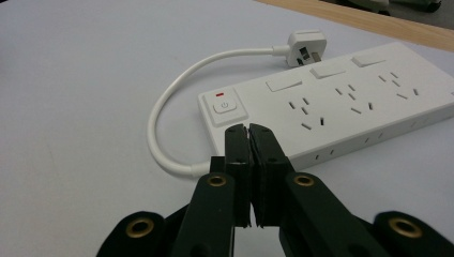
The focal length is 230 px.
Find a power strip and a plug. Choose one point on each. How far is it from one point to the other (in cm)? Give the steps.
Power strip: at (336, 104), depth ≈ 18.8 cm
Plug: at (306, 40), depth ≈ 22.9 cm
Gap across the image ≈ 6.9 cm
Depth gap = 22.9 − 18.8 = 4.1 cm
Total distance = √(gap across the image² + depth gap²) = √(6.9² + 4.1²) = 8.0 cm
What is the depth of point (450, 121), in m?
0.20
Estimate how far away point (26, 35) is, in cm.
33.5
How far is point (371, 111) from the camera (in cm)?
18.1
